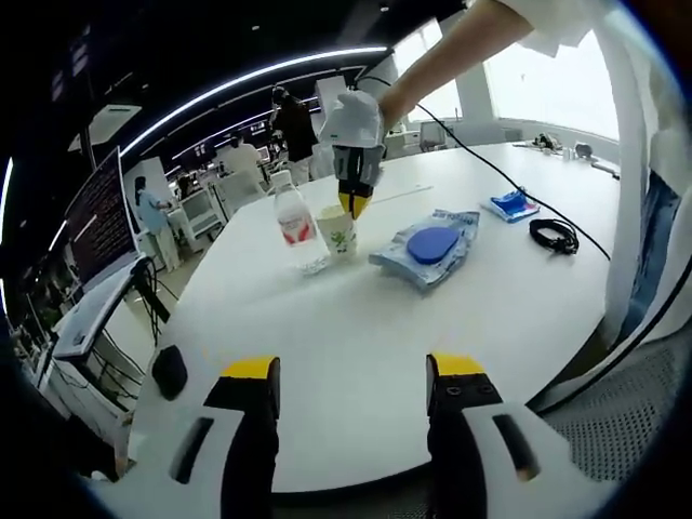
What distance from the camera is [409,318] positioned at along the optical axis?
10.22 inches

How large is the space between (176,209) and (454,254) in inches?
134.00

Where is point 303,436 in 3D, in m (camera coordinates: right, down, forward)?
(-0.046, 0.166, 0.160)

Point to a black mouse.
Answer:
(169, 371)

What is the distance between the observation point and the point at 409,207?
1.779 ft

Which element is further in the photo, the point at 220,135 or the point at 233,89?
the point at 220,135

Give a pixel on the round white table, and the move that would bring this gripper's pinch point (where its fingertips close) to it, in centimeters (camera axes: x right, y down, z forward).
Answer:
(357, 346), offset (0.7, 5.0, 11.9)

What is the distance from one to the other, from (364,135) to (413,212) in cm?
29.0

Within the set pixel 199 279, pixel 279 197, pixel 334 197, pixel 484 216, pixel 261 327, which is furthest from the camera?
pixel 334 197

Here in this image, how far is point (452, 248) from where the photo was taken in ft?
1.127

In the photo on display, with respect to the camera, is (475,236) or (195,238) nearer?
(475,236)

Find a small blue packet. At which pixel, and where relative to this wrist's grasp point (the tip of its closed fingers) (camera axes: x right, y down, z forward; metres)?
(510, 204), offset (0.347, -0.165, 0.279)

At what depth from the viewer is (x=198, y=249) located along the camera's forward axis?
2.967 metres

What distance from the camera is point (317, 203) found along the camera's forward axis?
0.748 m

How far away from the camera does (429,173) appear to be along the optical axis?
0.782 meters

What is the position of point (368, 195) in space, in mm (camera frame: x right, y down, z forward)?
(23, -95, 341)

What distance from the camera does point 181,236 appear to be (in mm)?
2912

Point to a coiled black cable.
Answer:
[554, 234]

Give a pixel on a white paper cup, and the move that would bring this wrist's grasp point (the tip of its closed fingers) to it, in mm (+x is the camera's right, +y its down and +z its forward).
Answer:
(337,230), offset (-23, -93, 245)

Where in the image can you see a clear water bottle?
(297, 227)

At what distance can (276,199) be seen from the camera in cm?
33.3

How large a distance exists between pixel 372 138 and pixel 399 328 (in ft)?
0.759

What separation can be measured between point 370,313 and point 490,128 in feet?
6.425
